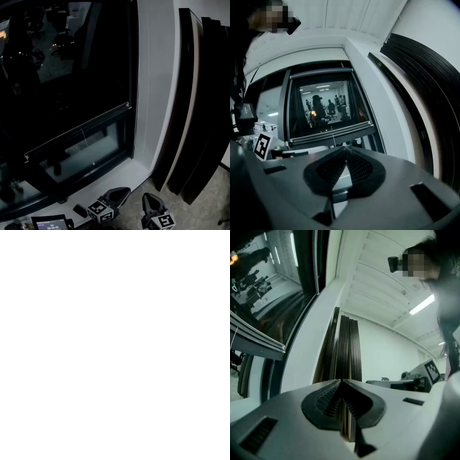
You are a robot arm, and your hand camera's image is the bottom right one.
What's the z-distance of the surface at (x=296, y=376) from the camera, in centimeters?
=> About 46.4 cm
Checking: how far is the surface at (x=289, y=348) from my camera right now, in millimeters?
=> About 492 mm
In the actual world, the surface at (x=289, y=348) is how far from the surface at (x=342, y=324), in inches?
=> About 27.9 in
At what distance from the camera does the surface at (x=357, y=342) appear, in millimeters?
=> About 912 mm
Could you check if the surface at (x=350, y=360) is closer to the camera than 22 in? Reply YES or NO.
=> NO
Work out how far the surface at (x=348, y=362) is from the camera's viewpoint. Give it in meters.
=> About 0.768 m
